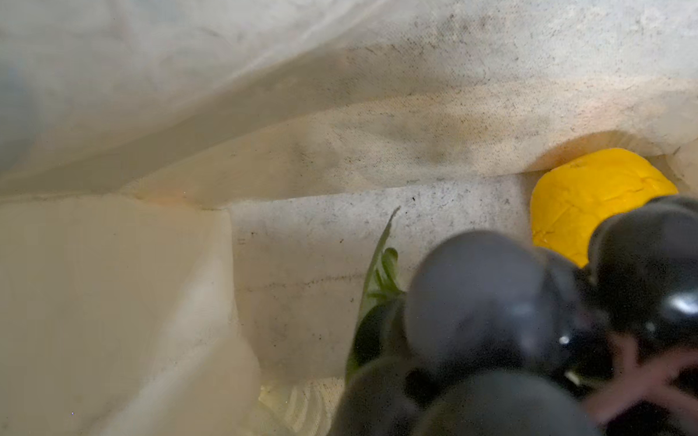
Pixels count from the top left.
Which is at less depth: the spot at pixel column 683, row 37 or the yellow fruit at column 585, row 204?
Answer: The spot at pixel column 683, row 37.
What's the as-the-crow-flies distance from the spot at pixel column 307, row 302 to the yellow fruit at column 585, row 204, in centimetres? A rough figure will do.
Answer: 16 cm.
Along the viewing direction, how far away is the spot at pixel column 571, row 189, in centimetres? A rough figure will do.
Answer: 16 cm.
Tell me if the spot at pixel column 604, row 6 is farther away than the spot at pixel column 505, row 129. (Y/N)
Answer: N.
I'd like the distance from the camera to the spot at pixel column 307, row 302. Report lengths in centimetres. A rough figure will do.
Answer: 24 cm.
From the camera, how far is the spot at pixel column 615, row 129, in centimetres? A rough figure will do.
Answer: 16 cm.
How far is the spot at pixel column 308, row 414 from where the picture was taken, in centimetres? A rough figure will do.
Answer: 23 cm.
